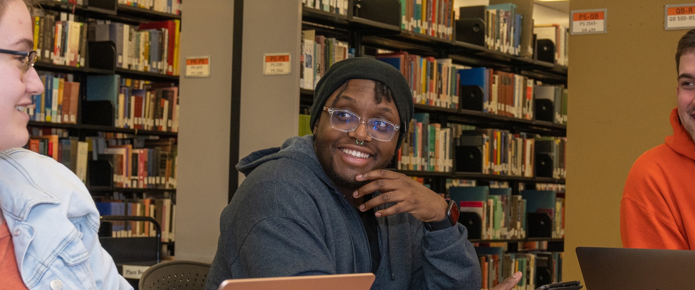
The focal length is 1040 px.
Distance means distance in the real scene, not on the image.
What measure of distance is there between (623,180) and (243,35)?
1948 millimetres

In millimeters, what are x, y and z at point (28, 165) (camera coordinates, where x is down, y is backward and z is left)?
(30, -1516, 451)

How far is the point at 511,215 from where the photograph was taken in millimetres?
7054

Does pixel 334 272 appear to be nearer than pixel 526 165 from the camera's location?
Yes

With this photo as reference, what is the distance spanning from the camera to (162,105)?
662 cm

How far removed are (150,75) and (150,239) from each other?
1.65 m

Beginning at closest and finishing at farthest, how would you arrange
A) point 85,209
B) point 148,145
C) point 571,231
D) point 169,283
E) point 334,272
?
point 85,209 → point 334,272 → point 169,283 → point 571,231 → point 148,145

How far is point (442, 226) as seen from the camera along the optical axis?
2266 millimetres

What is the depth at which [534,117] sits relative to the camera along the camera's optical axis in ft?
24.7

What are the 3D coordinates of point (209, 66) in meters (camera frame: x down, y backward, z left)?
(-0.37, -5.12, 0.66)

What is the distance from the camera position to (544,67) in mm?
7705

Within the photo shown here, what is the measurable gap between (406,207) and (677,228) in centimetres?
82

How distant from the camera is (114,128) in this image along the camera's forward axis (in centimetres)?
643

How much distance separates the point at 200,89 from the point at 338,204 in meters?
3.05

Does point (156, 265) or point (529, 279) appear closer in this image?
point (156, 265)

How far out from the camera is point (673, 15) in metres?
4.10

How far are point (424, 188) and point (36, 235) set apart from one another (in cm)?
103

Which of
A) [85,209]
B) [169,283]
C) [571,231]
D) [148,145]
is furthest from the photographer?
[148,145]

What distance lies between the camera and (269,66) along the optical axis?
491cm

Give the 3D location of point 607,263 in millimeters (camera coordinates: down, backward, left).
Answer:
(217, -1885, -479)

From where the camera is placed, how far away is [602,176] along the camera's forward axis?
14.0 ft

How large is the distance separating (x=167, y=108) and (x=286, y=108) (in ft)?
6.36
